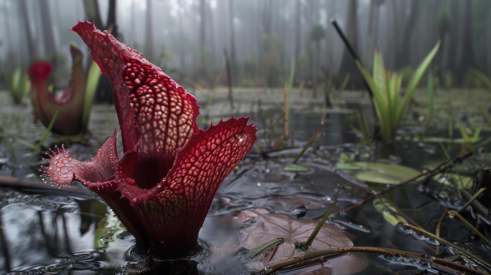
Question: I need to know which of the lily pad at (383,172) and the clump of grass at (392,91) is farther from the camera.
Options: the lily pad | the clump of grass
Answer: the clump of grass

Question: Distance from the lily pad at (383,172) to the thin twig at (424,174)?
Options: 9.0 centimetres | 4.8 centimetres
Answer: 9.0 centimetres

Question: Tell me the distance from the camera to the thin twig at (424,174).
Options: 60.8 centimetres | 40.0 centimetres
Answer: 40.0 centimetres

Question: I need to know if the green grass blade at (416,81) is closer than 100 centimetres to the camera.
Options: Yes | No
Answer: Yes

